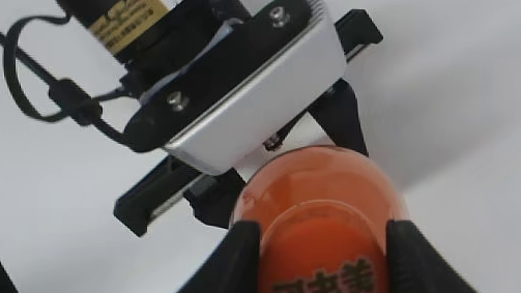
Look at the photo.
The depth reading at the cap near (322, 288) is 0.10 meters.
